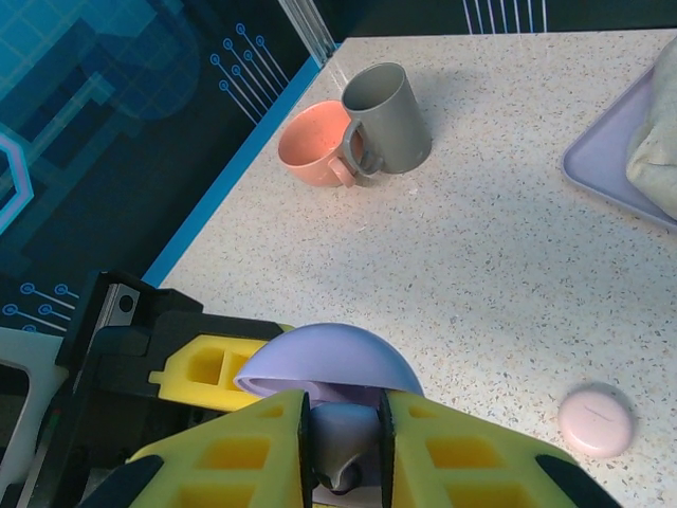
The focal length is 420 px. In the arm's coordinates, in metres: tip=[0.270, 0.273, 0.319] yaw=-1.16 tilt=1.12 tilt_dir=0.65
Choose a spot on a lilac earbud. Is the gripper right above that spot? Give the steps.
Lilac earbud: at (341, 439)
Going straight down, the gripper lands at: (346, 412)
Offset right in the image ≈ 0.003 m
Offset up in the image ≈ -0.007 m
Image right, in the arm's axes = (cos(yaw), sin(yaw)) = (cos(-1.16), sin(-1.16)) = (0.399, -0.917)
Image up, in the arm's axes = (-sin(yaw), cos(yaw)) = (0.917, 0.399)
Move = offset right · image right + offset up · image up = 0.003 · (0.399, -0.917) + (-0.007) · (0.917, 0.399) = (-0.005, -0.006) m
New position = tip + move = (0.270, 0.273) + (-0.005, -0.006) = (0.265, 0.267) m
Length of the move = √((-0.005)² + (-0.006)²) = 0.008 m
Lined up (within 0.02 m)? 0.008 < 0.02, so yes
